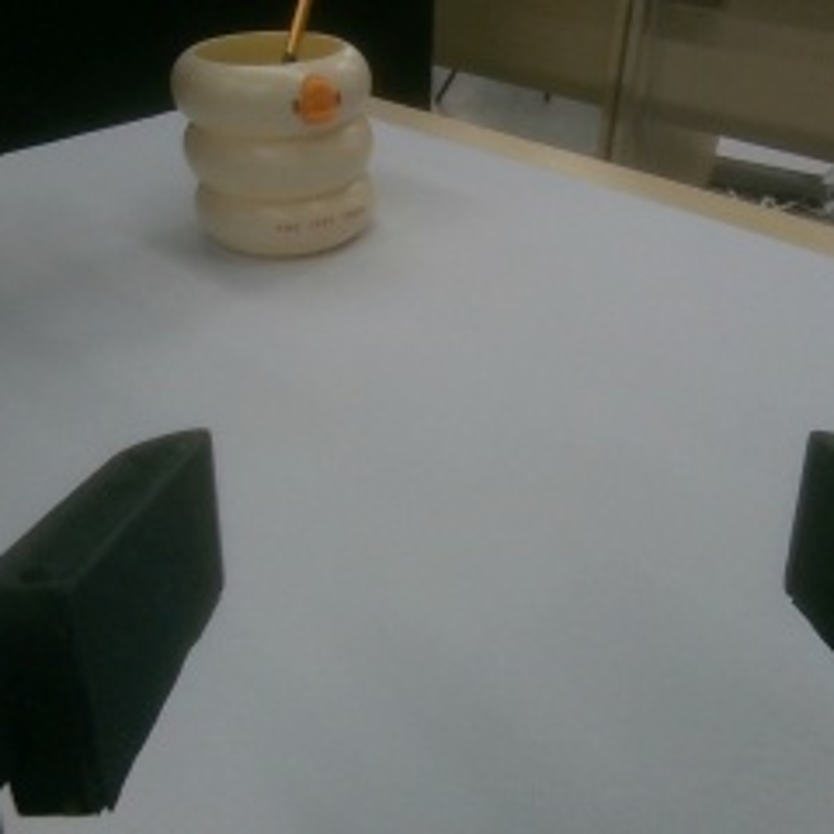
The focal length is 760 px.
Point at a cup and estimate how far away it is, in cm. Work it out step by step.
Pixel: (279, 133)
Endpoints: (184, 146), (371, 141)
Size in pixels = √((371 - 184)² + (146 - 141)²) = 187 px
Physical size ≈ 9.9 cm
Distance = focal length · physical size / size in pixels = 760 · 9.9 / 187 = 40.2 cm
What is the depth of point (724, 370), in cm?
33.7
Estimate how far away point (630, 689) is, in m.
0.212
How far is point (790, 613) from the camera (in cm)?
23.1
